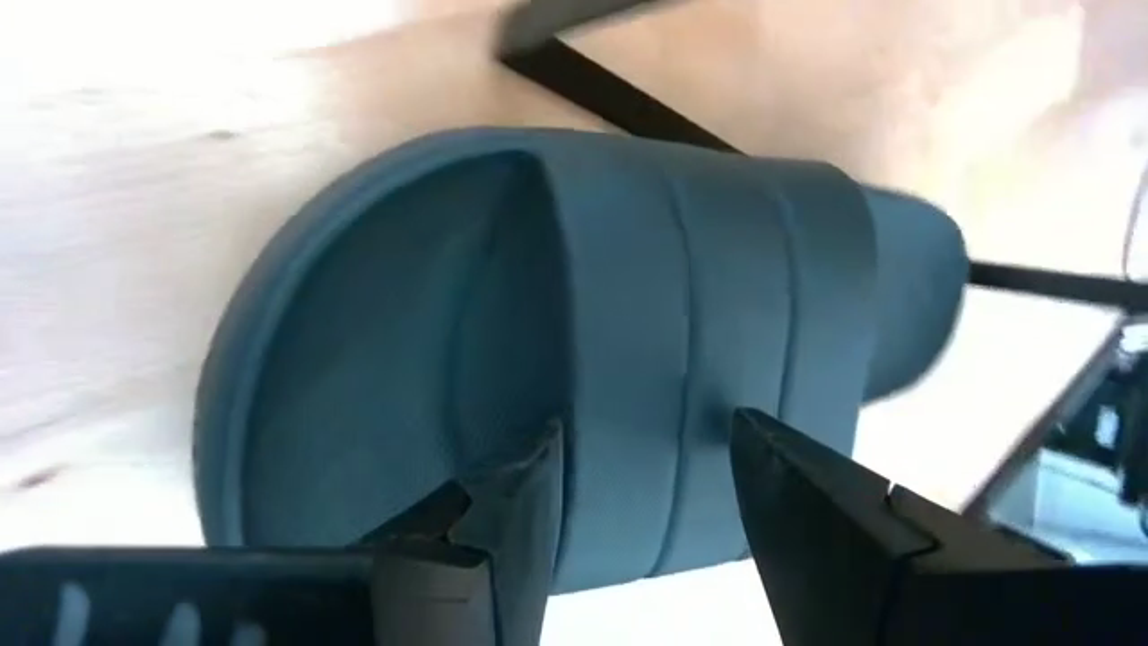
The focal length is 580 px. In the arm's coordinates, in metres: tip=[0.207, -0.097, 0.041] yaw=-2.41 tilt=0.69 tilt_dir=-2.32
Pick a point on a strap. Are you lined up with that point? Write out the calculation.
Strap: at (682, 357)
Where the gripper would land if it went straight down: (630, 428)
Error right in the picture ≈ 0.012 m
Error up in the picture ≈ 0.012 m
Picture right, in the arm's axes = (cos(yaw), sin(yaw)) = (cos(-2.41), sin(-2.41)) = (-0.744, -0.668)
Picture up, in the arm's axes = (-sin(yaw), cos(yaw)) = (0.668, -0.744)
Move = error right · picture right + error up · picture up = 0.012 · (-0.744, -0.668) + 0.012 · (0.668, -0.744) = (-0.001, -0.017) m
Target = tip + move = (0.207, -0.097) + (-0.001, -0.017) = (0.206, -0.114) m
Length of the move = √((-0.001)² + (-0.017)²) = 0.017 m
Lined up (within 0.02 m)? 0.017 < 0.02, so yes
